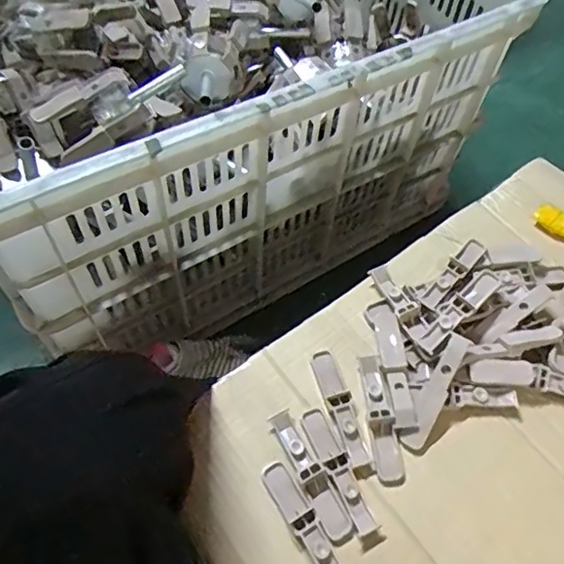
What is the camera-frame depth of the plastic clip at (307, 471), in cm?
42.9
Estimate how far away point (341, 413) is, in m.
0.458
